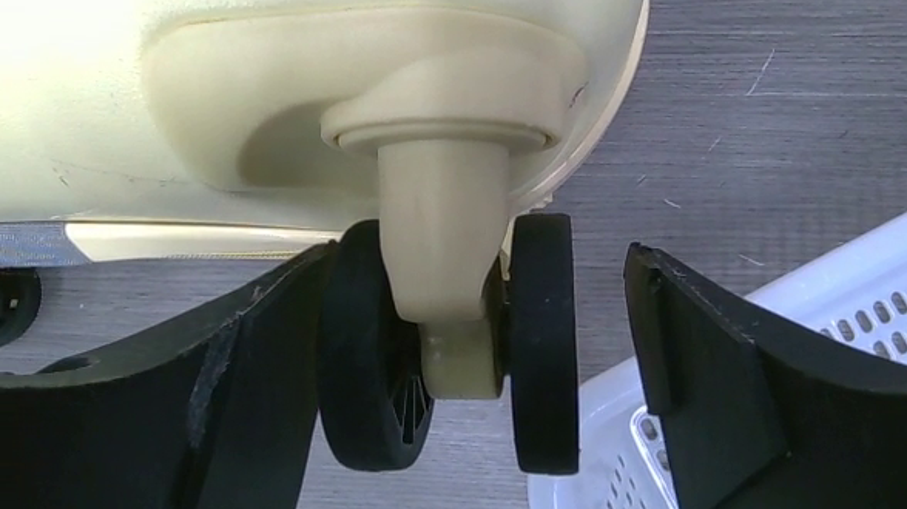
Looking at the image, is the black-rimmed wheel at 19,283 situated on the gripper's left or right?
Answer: Left
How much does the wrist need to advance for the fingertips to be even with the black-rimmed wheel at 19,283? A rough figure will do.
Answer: 3 in
